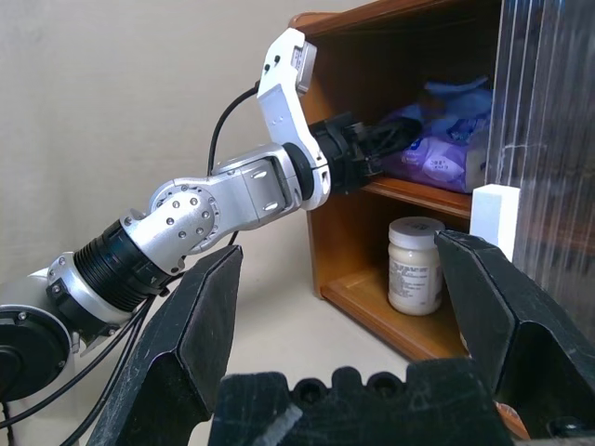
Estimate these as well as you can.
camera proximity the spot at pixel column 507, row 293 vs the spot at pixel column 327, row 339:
the spot at pixel column 507, row 293
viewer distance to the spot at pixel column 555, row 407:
63 millimetres
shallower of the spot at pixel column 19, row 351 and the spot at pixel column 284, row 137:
the spot at pixel column 19, row 351
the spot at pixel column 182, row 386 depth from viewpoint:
70 millimetres
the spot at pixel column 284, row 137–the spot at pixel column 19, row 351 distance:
230 millimetres
